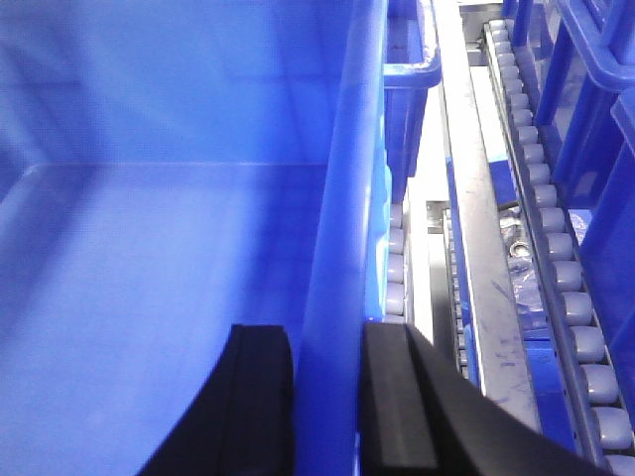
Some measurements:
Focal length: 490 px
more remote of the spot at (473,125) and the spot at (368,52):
The spot at (473,125)
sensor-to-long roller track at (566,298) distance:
454 millimetres
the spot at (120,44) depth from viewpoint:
317 millimetres
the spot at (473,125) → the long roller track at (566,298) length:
236 millimetres
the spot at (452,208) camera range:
518 millimetres
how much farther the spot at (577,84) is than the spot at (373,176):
337 millimetres
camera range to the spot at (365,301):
132 millimetres
